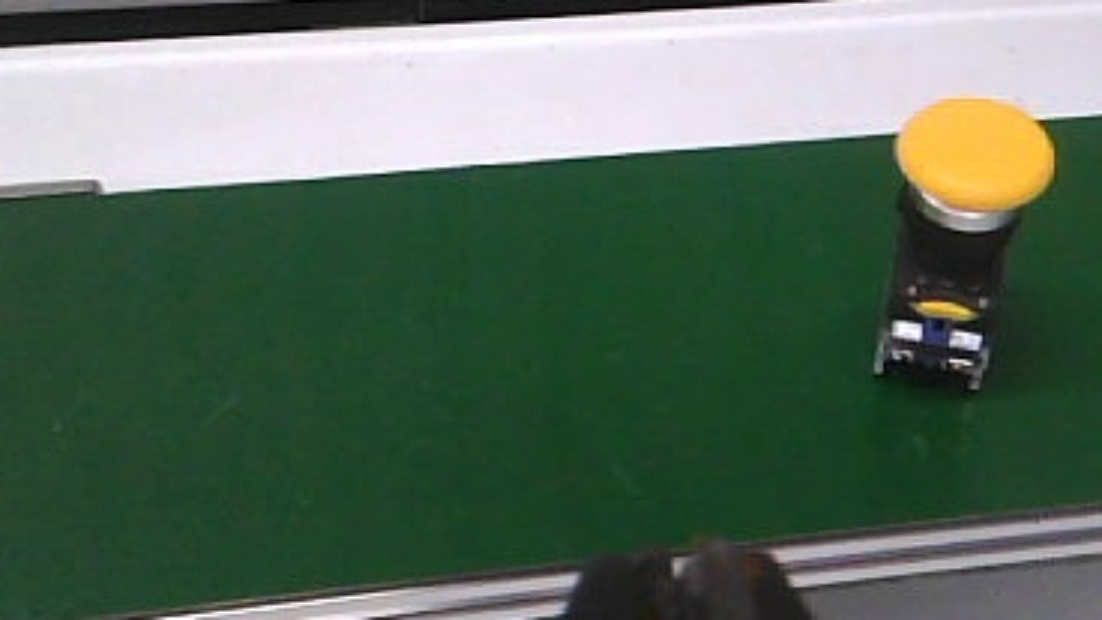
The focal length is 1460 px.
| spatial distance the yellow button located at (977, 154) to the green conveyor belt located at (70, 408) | 24.0 cm |
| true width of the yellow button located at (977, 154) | 3.6 cm |
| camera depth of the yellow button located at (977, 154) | 34.6 cm |
